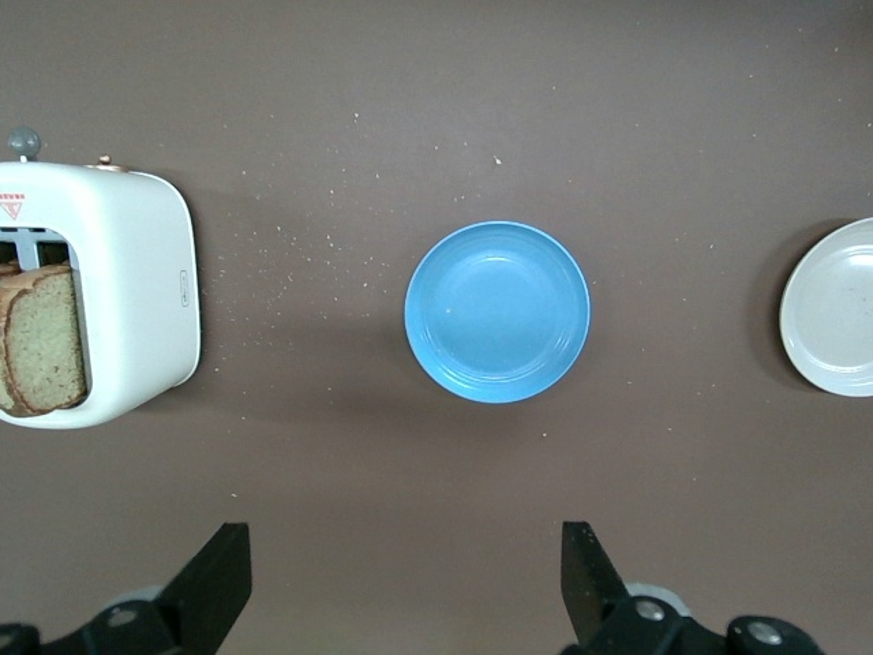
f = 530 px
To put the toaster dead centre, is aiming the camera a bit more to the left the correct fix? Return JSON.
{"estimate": "yes"}
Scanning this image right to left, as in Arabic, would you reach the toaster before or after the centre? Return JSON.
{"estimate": "after"}
